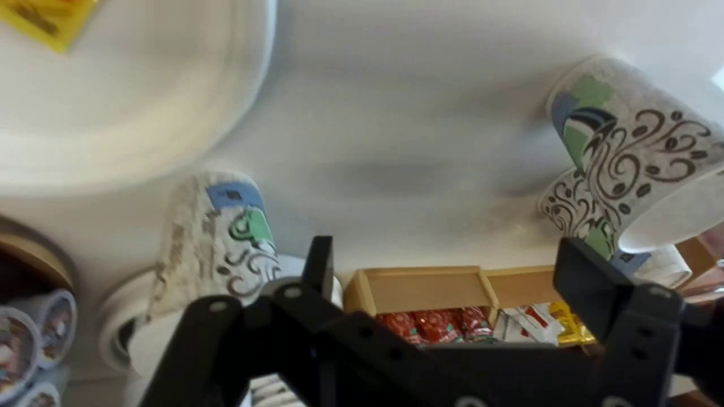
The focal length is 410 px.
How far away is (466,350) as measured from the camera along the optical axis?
94mm

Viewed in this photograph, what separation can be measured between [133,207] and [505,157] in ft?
0.90

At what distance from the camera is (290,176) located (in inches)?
11.49

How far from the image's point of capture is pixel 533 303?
478 millimetres

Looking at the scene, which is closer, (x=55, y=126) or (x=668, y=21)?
(x=55, y=126)

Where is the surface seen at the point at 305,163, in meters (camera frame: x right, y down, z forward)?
(-0.041, -0.029, 0.285)

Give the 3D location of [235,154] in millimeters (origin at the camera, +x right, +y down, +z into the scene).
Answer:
(-83, -32, 265)

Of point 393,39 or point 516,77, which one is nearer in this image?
point 393,39

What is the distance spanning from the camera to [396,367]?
80mm

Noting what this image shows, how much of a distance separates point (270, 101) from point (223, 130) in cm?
3.2

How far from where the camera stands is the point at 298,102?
0.811ft

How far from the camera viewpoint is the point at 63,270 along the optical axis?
0.959 ft

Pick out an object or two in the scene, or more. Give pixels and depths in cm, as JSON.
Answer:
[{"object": "sachet", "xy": [54, 22], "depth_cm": 17.8}, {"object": "plate", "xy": [226, 96], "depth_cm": 23.1}]

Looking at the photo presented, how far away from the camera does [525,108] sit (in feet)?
0.97

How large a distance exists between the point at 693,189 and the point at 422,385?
0.22 m

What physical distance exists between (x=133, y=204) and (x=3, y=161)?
0.07 m

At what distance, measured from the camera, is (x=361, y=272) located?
41.5cm

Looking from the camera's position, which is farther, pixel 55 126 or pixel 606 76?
pixel 606 76
